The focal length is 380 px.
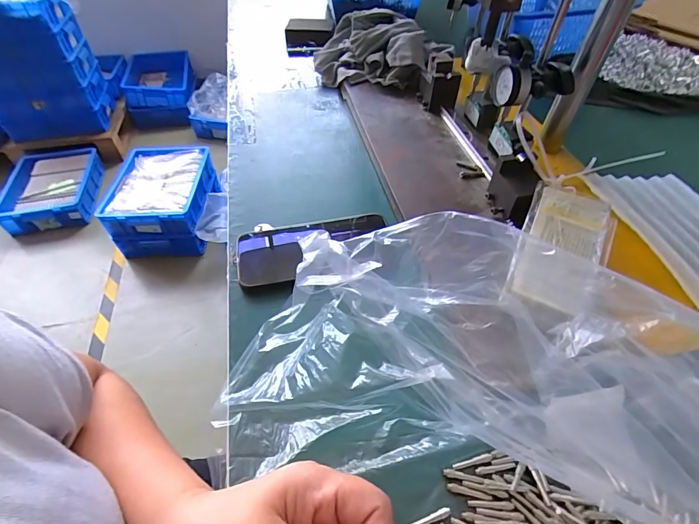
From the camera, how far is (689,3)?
0.668m

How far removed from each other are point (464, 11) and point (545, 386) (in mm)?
571

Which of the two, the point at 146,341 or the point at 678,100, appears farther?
the point at 146,341

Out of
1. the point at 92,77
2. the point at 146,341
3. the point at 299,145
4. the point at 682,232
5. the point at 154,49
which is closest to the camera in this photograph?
the point at 682,232

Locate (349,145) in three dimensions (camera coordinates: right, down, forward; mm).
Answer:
(-1, -166, 548)

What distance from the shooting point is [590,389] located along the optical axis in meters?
0.277

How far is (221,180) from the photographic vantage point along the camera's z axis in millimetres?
1614

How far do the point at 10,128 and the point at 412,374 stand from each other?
238.0 cm

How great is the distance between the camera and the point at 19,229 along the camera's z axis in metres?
1.565

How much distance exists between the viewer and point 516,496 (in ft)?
0.831

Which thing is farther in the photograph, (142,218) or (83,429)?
(142,218)

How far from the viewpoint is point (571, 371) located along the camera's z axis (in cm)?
27.7

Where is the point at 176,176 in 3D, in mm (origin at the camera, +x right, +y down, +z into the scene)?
(-658, -322, 1456)

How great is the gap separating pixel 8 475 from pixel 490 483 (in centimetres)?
27.2

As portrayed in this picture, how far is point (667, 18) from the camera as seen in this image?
68.1 cm

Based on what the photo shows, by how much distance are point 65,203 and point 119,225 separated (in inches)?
17.97

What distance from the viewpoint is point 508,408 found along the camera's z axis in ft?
0.900

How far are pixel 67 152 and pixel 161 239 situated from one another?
0.838m

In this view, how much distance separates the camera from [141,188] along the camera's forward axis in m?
1.420

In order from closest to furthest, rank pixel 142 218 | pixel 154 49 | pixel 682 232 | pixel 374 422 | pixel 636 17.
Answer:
pixel 374 422 → pixel 682 232 → pixel 636 17 → pixel 142 218 → pixel 154 49

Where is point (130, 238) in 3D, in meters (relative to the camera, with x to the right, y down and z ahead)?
(-0.791, -0.084, 1.379)

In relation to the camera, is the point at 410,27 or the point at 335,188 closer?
the point at 335,188

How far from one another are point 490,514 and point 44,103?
232.4 cm
